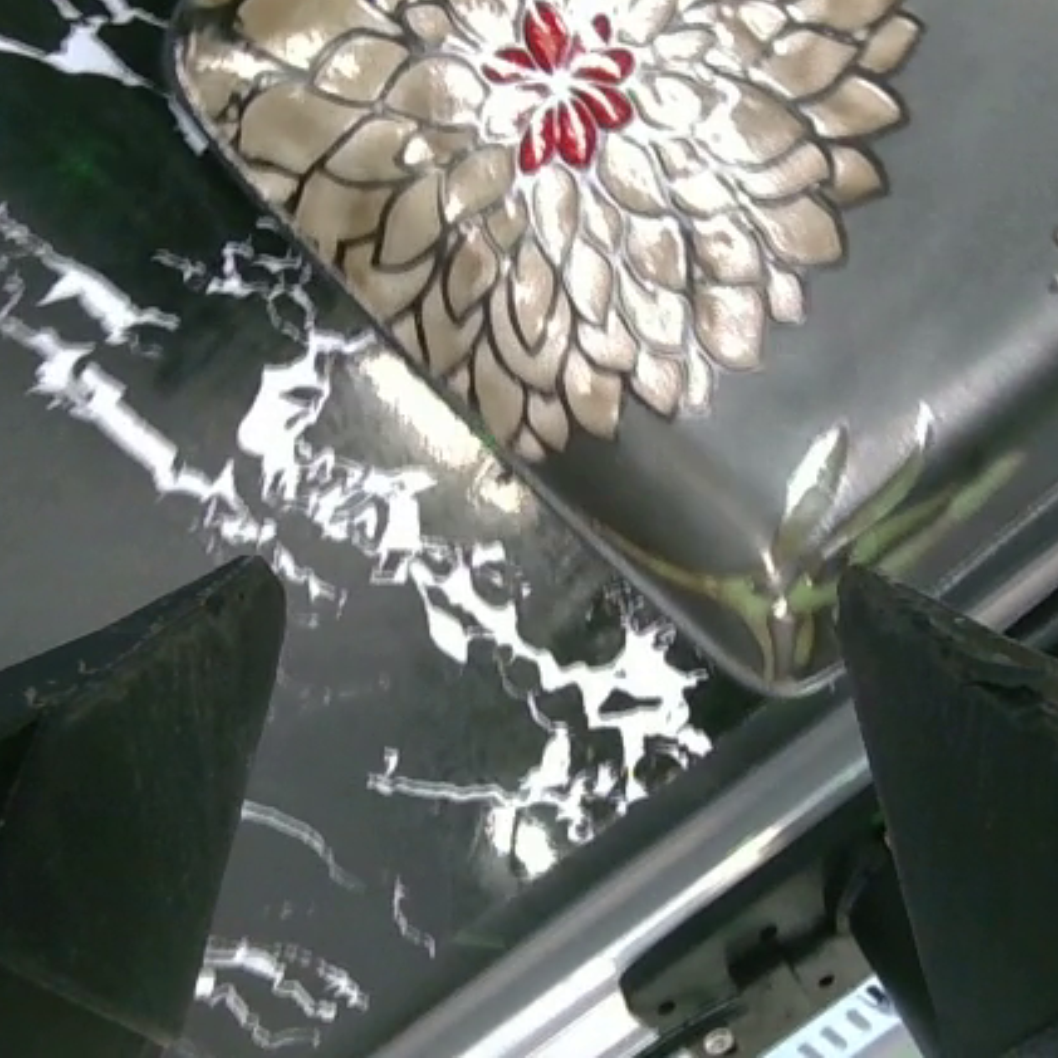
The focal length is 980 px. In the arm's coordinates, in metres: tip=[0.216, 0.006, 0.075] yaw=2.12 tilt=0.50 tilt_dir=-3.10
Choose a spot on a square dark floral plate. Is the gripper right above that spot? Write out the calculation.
Square dark floral plate: pixel (835, 204)
Where the gripper would land: (504, 460)
Offset right in the picture ≈ 0.072 m
Offset up in the picture ≈ 0.045 m
Picture right, in the arm's axes = (cos(yaw), sin(yaw)) = (cos(2.12), sin(2.12)) = (-0.522, 0.853)
Picture up, in the arm's axes = (-sin(yaw), cos(yaw)) = (-0.853, -0.522)
Move = offset right × picture right + offset up × picture up = 0.072 × (-0.522, 0.853) + 0.045 × (-0.853, -0.522) = (-0.076, 0.038) m
Goal = tip + move = (0.216, 0.006) + (-0.076, 0.038) = (0.140, 0.044) m
Distance to move = √((-0.076)² + 0.038²) = 0.085 m
Lined up (within 0.02 m)? 0.085 ≥ 0.02, so no
